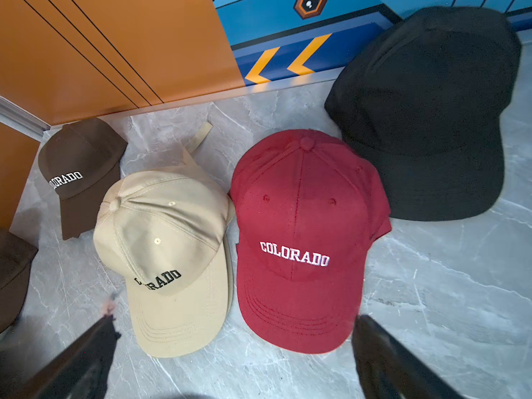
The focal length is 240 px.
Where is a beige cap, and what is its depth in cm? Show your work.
Position in the image: (166, 214)
Edges: (140, 172), (214, 337)
Apparent span = √((214 - 140)² + (337 - 172)²) = 181 px
Real span ≈ 23.6 cm
Depth = focal length × real span / apparent span = 240 × 23.6 / 181 = 31.3 cm
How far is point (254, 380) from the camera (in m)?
0.318
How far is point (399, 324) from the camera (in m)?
0.287
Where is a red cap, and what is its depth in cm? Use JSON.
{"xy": [307, 193], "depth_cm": 25.2}
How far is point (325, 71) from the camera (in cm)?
45.2
